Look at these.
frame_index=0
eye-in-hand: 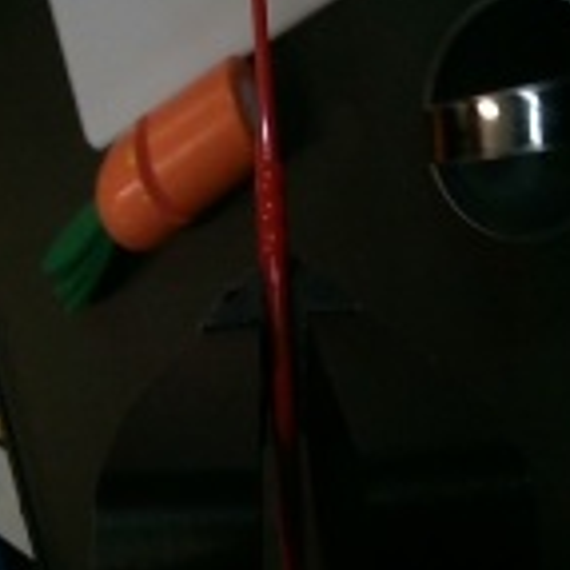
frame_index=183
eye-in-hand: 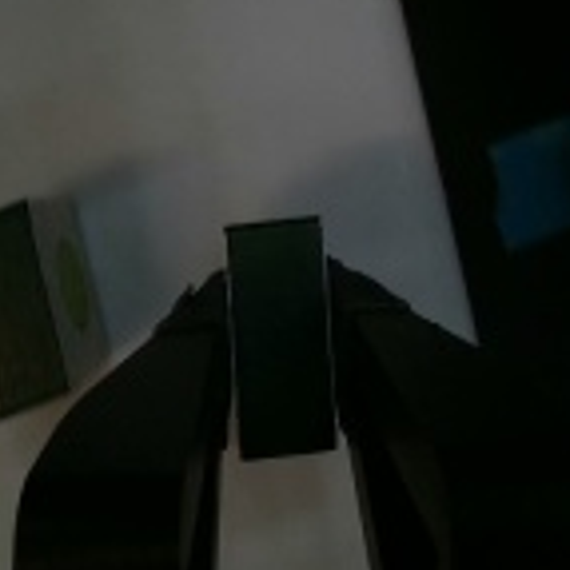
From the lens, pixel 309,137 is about 18 centimeters away.
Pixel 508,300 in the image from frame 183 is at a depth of 18 centimeters.
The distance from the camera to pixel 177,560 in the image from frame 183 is 7 centimeters.
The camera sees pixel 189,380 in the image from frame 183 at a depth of 10 centimeters.
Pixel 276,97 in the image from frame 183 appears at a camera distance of 18 centimeters.
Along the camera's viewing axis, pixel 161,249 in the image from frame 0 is 28 centimeters out.
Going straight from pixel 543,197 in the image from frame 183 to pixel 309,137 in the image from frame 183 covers 7 centimeters.
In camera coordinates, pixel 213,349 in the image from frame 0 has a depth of 10 centimeters.
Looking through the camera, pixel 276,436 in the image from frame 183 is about 13 centimeters away.
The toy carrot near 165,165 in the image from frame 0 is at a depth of 24 centimeters.
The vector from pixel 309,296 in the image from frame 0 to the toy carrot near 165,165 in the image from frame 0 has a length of 13 centimeters.
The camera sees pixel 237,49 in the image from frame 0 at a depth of 25 centimeters.
